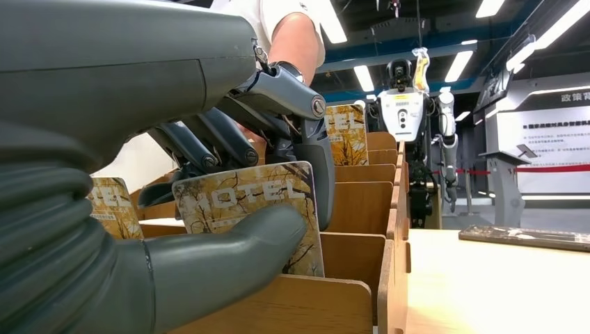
I'd like the distance from the camera to the surface at <357, 109>. Report lengths in inches.

6.9

What depth would a depth sensor at the camera report for the surface at <360, 173>, in inches?

7.0

how far away is the surface at <387, 142> from the camera in this shot
Report lengths in inches.

8.6

How distant is the surface at <387, 142> from the surface at <357, 109>, in inches?

2.2

